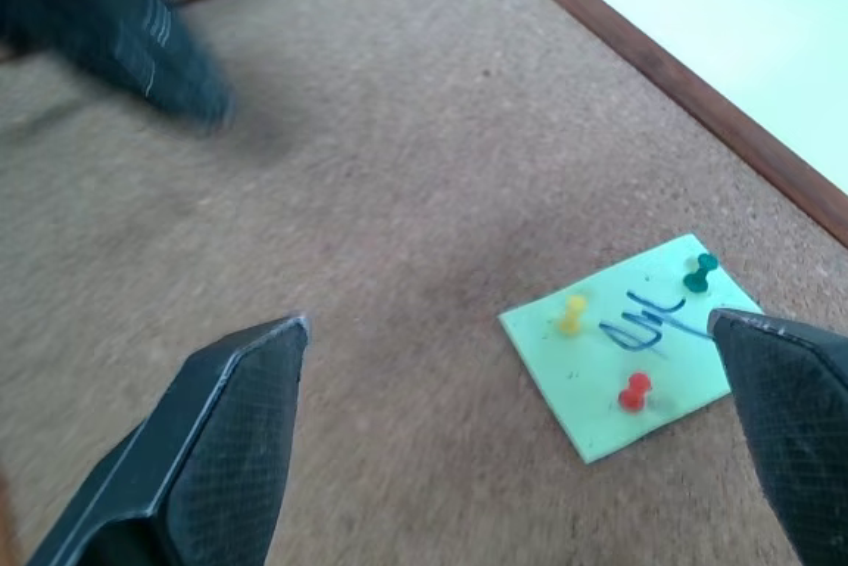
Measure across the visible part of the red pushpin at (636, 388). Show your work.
Physical span ≈ 1.2 cm
Edges: (626, 411), (644, 374)
Apparent span = √((644 − 626)² + (411 − 374)²) = 41 px
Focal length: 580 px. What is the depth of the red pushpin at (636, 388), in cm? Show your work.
Depth = focal length × physical span ÷ apparent span = 580 × 1.2 ÷ 41 = 17.0 cm
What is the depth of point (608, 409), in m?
0.168
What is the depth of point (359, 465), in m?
0.159
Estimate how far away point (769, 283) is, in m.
0.190
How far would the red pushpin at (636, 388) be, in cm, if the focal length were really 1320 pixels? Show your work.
Depth = focal length × physical span ÷ apparent span = 1320 × 1.2 ÷ 41 = 38.6 cm
